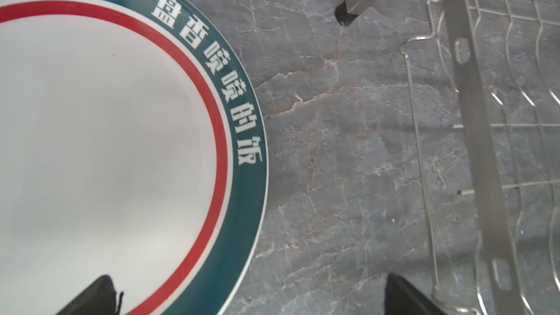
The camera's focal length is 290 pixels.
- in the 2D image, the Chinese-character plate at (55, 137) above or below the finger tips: above
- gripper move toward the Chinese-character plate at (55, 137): left: 98 millimetres, up: 16 millimetres, forward: 66 millimetres
